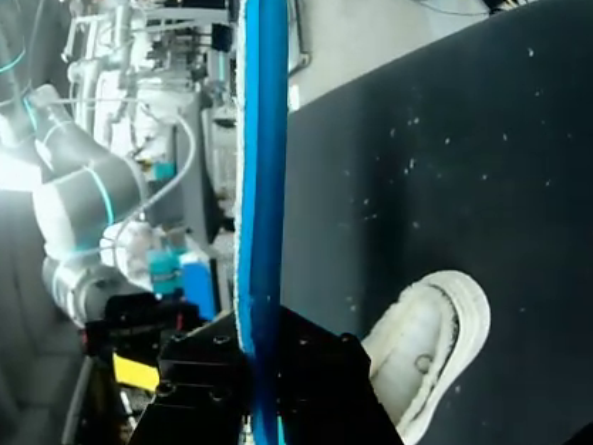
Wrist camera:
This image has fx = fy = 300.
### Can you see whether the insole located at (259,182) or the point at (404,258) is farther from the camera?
the point at (404,258)

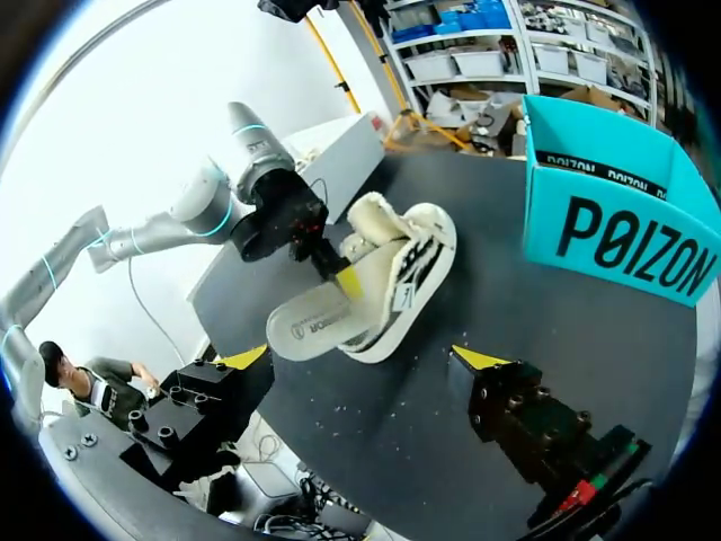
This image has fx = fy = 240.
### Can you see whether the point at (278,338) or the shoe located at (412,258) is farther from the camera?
the shoe located at (412,258)

